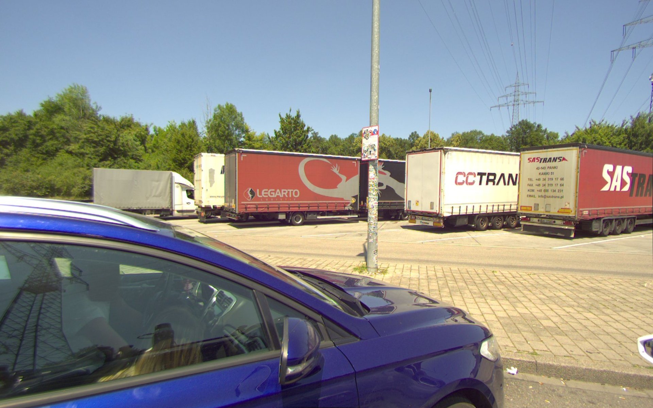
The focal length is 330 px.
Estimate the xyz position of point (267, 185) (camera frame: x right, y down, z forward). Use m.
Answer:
(-3.32, -1.08, 18.16)

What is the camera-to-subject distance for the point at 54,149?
4452cm

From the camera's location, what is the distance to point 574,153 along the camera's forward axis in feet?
47.1

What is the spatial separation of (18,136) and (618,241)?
54.5 meters

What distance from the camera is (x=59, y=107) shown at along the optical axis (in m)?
43.6

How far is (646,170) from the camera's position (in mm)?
18055

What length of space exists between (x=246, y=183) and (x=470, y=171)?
11534 mm

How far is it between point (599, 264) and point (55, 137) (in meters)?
55.5

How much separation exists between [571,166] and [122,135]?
4302 centimetres

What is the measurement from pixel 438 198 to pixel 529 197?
427 centimetres

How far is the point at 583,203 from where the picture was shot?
14736 millimetres

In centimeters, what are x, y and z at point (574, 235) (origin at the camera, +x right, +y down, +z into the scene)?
(1095, 125, 1493)

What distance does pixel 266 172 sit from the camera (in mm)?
18055

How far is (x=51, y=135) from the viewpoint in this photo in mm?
42727

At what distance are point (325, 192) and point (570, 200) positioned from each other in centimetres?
1196

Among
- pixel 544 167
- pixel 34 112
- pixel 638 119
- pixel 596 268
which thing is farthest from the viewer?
pixel 34 112

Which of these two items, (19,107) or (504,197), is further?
(19,107)

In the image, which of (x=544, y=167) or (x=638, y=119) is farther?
(x=638, y=119)

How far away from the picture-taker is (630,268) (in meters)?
7.84

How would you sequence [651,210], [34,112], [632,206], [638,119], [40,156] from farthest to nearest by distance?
[34,112] → [40,156] → [638,119] → [651,210] → [632,206]

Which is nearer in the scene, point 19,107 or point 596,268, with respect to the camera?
point 596,268

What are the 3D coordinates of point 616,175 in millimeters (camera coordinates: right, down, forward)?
(13961, -1458, 16248)

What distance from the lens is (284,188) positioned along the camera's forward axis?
18658 millimetres
